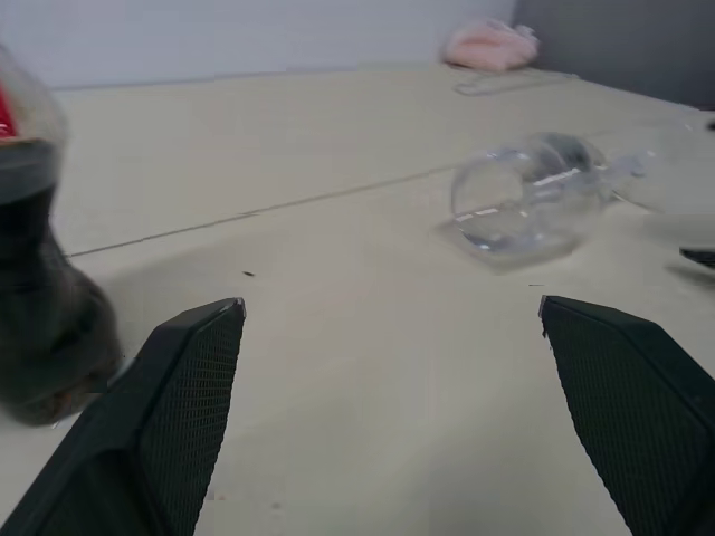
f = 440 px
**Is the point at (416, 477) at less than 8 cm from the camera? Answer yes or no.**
no

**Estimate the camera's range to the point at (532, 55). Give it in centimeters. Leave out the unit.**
82.9

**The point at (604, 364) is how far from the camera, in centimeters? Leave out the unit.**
7.8

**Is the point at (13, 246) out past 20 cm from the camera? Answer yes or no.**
no

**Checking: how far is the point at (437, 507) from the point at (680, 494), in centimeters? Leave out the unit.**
8.4

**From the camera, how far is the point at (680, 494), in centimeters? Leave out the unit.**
6.1

